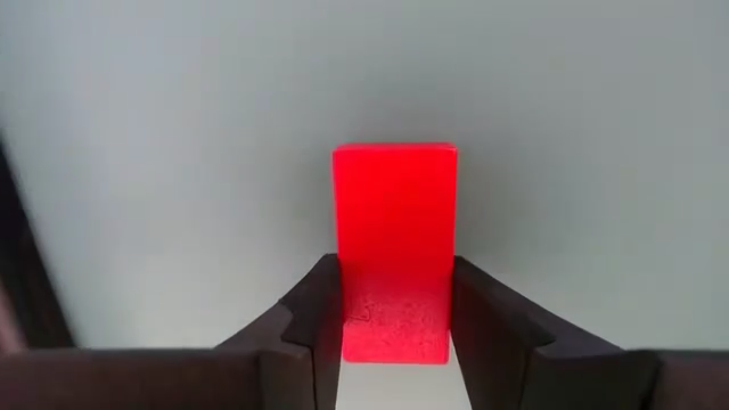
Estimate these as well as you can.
Do you know how wide the bright red bar block is?
2.8 cm
Camera-to-bright red bar block range?
8.6 cm
